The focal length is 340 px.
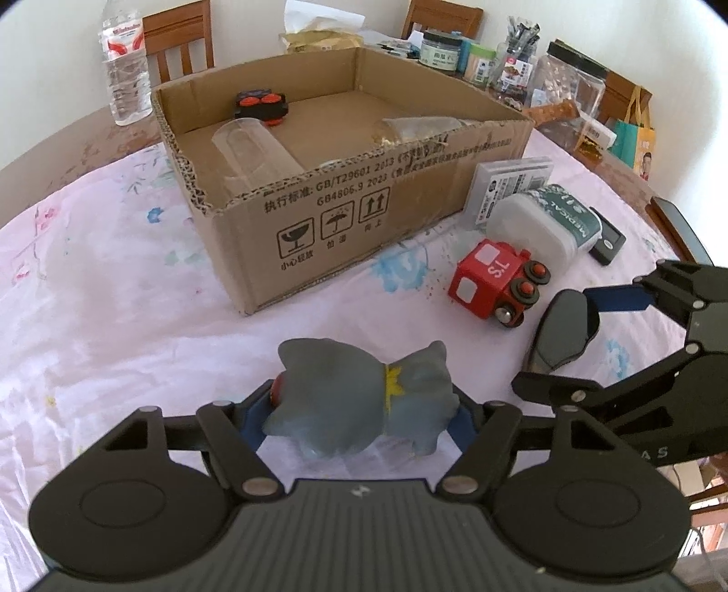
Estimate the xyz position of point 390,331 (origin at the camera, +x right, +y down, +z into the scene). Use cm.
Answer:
(1.7, 1.4, 18.4)

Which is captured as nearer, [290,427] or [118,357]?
[290,427]

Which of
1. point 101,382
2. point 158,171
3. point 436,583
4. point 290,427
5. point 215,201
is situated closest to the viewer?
point 436,583

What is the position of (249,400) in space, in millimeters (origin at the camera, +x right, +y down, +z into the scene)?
(-40, 34, 116)

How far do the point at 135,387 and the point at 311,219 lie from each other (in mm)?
128

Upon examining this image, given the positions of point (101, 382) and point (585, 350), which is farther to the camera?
point (585, 350)

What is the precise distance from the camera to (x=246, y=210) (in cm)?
12.7

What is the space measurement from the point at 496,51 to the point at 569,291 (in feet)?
1.68

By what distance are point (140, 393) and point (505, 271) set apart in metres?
0.21

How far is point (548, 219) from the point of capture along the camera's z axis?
0.19 metres

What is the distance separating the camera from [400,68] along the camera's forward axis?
0.972 feet

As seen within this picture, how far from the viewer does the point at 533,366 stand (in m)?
0.17

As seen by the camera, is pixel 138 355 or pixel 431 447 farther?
pixel 138 355

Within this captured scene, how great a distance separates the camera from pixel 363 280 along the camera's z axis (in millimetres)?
199

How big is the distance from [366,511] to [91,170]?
41.7 centimetres

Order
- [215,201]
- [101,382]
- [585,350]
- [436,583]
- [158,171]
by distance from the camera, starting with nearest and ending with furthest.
[436,583] → [101,382] → [585,350] → [215,201] → [158,171]

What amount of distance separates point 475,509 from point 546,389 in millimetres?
114

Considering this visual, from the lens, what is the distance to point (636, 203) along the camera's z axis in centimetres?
32.3

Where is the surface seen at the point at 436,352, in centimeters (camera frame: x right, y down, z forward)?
(3.0, 1.8, 13.2)

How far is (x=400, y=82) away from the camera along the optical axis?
1.009 ft

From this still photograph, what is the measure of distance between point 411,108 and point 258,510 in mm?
371

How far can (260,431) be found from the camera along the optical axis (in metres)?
0.11

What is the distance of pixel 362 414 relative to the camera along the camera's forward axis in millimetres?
119
